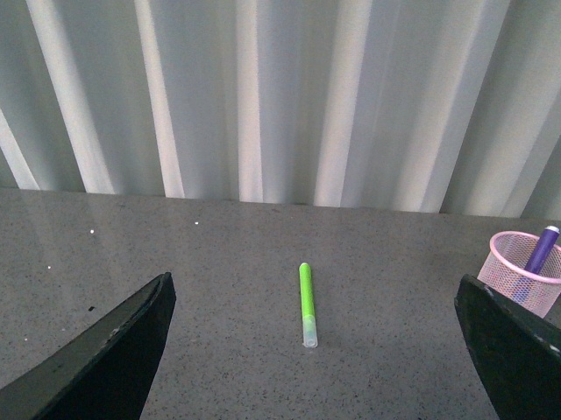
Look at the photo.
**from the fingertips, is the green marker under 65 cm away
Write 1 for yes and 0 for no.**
1

